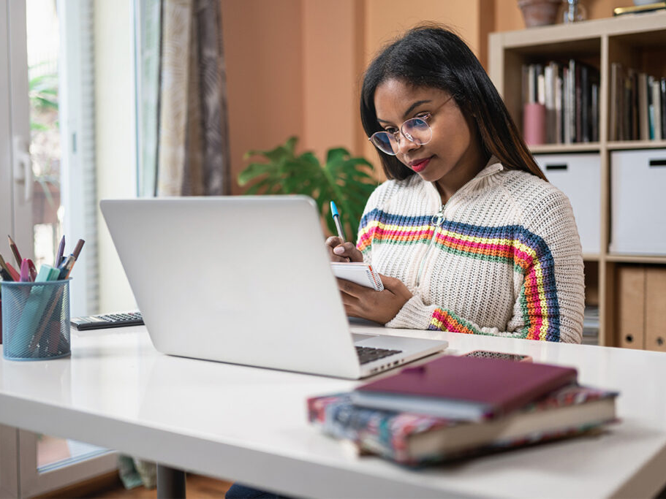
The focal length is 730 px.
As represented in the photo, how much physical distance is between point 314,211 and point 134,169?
2035 millimetres

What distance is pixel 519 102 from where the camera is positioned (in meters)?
2.63

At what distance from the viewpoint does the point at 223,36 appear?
2898 millimetres

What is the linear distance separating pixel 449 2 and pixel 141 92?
4.07 ft

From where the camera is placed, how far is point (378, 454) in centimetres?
57

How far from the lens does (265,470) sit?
59 centimetres

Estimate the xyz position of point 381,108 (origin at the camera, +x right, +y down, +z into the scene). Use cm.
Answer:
(10, -28, 145)

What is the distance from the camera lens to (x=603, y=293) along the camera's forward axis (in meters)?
2.42

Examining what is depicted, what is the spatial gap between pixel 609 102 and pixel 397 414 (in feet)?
6.97

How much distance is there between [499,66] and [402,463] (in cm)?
223

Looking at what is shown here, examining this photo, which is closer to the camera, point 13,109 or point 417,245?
point 417,245

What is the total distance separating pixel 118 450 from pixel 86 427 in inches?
2.0

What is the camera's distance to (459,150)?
142 cm

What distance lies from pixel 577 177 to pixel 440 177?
120 cm

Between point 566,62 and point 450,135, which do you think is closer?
point 450,135

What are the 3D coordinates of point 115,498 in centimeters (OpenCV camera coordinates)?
(-71, 82, 238)

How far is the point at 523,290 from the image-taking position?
1327mm

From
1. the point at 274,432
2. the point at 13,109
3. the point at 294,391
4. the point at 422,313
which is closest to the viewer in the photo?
the point at 274,432

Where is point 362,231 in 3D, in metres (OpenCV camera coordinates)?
(0.07, -0.04, 1.68)

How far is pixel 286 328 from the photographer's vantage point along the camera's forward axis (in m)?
0.82

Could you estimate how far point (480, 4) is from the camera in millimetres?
2772

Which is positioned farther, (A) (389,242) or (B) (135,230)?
(A) (389,242)

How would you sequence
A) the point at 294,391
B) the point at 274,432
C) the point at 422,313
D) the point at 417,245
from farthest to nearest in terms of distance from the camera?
the point at 417,245
the point at 422,313
the point at 294,391
the point at 274,432
